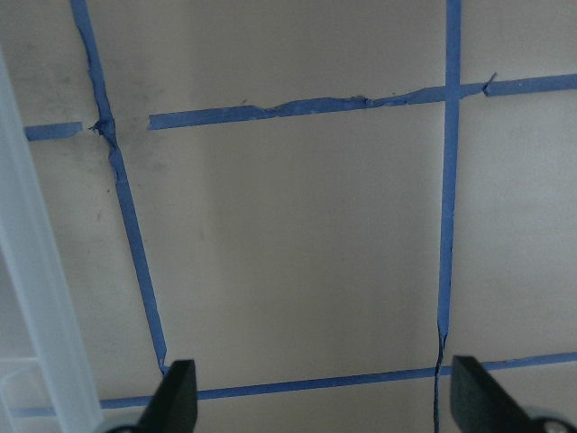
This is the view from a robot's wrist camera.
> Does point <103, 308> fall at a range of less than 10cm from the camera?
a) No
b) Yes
a
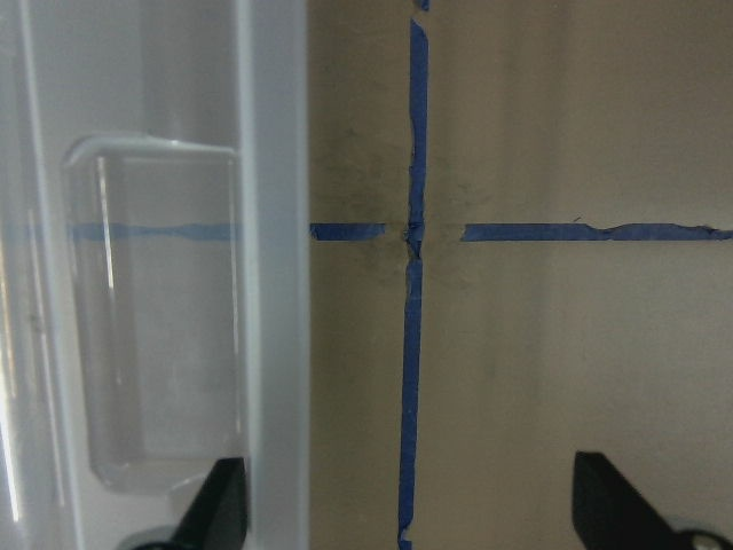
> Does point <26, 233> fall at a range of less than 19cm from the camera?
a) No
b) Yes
a
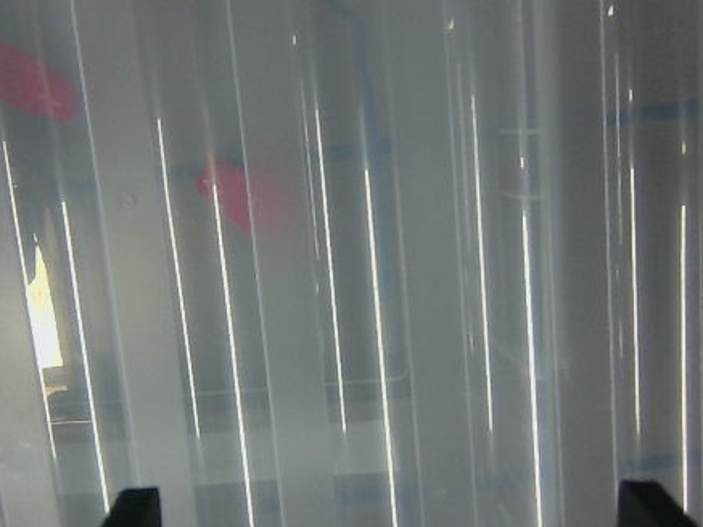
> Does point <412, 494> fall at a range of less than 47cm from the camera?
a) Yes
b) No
a
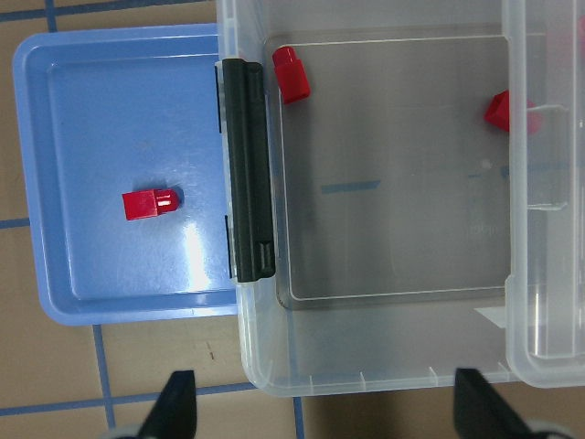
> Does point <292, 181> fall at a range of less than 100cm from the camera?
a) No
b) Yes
b
